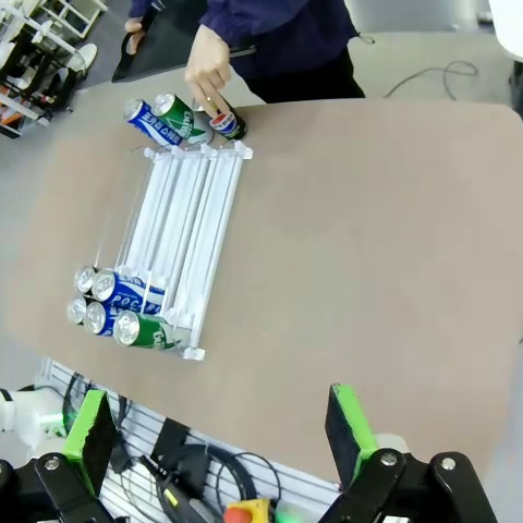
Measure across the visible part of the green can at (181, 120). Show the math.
True size ≈ 4.8 cm
Edges: (174, 130), (191, 109)
Size in the image = √((191 - 174)² + (130 - 109)²) = 27 px
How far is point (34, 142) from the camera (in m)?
2.913
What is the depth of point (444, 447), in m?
0.432
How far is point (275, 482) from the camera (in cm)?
67.7
